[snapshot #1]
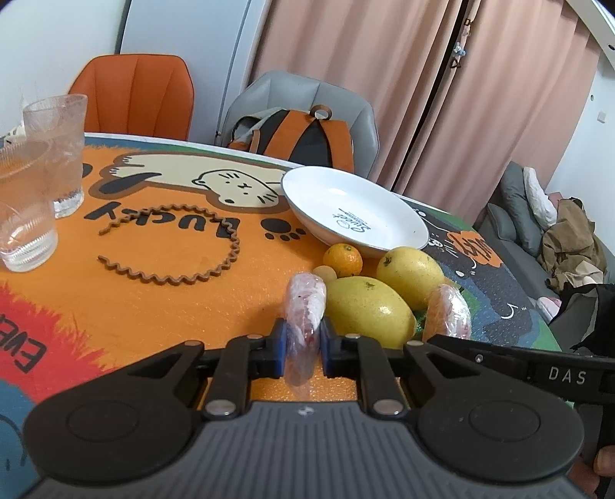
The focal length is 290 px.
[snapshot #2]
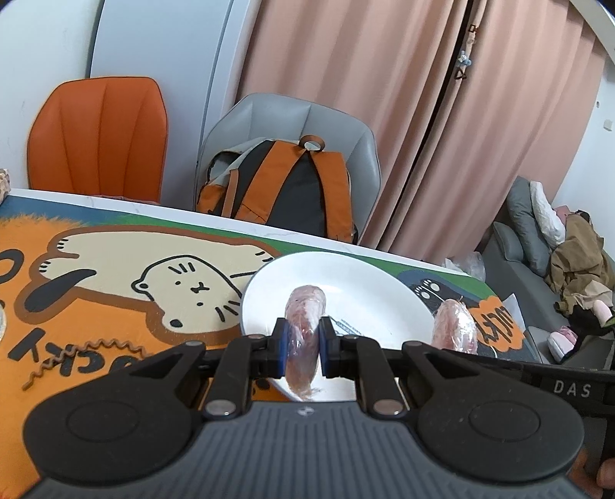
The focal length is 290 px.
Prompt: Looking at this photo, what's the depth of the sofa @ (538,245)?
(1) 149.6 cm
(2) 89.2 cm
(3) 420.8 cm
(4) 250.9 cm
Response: (1) 149.6 cm

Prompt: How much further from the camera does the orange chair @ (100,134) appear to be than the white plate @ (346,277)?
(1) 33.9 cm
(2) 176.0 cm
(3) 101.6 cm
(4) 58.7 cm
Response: (1) 33.9 cm

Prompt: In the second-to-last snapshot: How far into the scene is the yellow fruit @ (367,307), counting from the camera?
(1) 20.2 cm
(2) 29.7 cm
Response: (1) 20.2 cm

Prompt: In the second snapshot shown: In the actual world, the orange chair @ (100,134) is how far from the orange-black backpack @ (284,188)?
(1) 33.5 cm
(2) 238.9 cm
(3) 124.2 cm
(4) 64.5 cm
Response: (4) 64.5 cm

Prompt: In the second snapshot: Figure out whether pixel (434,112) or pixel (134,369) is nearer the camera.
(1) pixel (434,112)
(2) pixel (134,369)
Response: (2) pixel (134,369)

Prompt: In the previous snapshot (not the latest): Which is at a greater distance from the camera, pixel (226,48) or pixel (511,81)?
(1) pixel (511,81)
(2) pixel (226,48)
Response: (1) pixel (511,81)

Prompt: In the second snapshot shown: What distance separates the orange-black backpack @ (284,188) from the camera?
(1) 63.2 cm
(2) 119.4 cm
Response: (1) 63.2 cm

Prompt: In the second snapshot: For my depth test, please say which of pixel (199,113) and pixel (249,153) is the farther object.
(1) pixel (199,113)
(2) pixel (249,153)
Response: (1) pixel (199,113)

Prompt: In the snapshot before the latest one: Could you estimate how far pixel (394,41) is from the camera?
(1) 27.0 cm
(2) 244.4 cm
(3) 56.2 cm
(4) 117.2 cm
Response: (4) 117.2 cm

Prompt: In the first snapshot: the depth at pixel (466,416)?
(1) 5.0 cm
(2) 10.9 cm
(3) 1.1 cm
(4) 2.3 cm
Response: (1) 5.0 cm

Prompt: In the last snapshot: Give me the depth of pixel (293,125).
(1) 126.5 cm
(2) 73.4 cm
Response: (2) 73.4 cm

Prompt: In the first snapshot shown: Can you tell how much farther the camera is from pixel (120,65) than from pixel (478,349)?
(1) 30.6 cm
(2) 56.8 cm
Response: (2) 56.8 cm

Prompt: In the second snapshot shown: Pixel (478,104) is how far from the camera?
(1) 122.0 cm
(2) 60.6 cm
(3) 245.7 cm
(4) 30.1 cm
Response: (1) 122.0 cm

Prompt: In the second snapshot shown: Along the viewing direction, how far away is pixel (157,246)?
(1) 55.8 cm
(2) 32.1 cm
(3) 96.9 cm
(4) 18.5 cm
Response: (2) 32.1 cm

